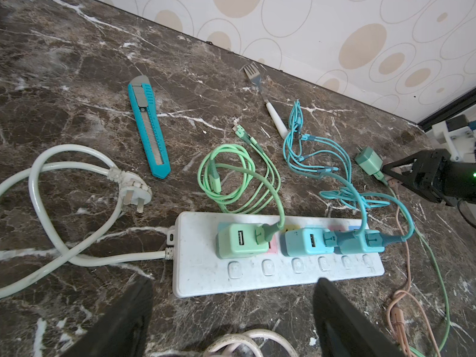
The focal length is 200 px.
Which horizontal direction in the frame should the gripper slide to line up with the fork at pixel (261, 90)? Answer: right
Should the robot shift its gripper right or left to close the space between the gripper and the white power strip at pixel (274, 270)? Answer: right
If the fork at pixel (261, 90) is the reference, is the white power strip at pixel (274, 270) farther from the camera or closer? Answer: closer
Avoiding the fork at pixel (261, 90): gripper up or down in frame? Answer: down
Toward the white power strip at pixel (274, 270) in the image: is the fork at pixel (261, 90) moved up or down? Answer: down
